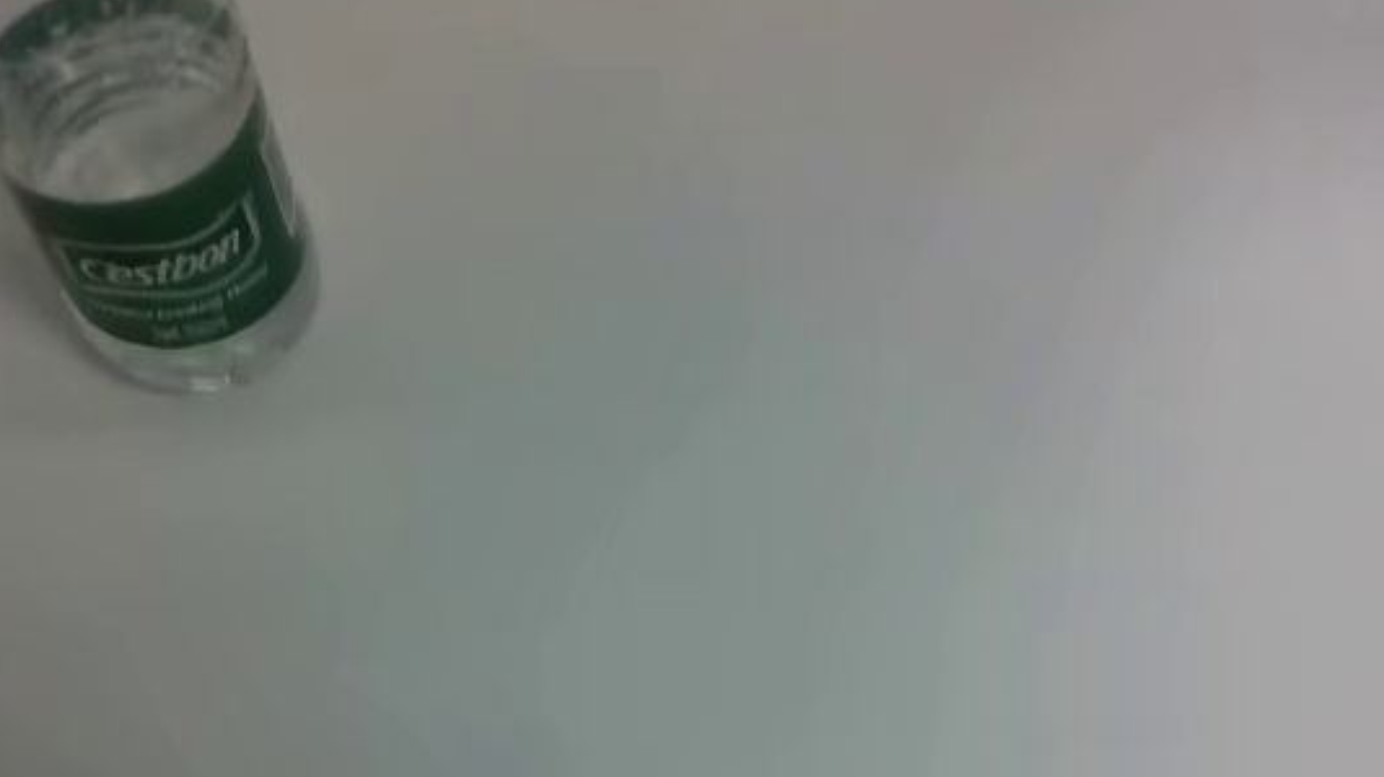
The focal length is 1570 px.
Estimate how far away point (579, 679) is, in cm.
34.2
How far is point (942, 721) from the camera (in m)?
0.342
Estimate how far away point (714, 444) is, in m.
0.372
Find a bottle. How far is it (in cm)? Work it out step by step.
Pixel: (149, 203)
Edges: (15, 196), (269, 114)
Size in pixels = sqrt((269 - 15)^2 + (196 - 114)^2) = 267 px
Actual size ≈ 5.2 cm
Distance from the camera = focal length * actual size / size in pixels = 1570 * 5.2 / 267 = 30.6 cm
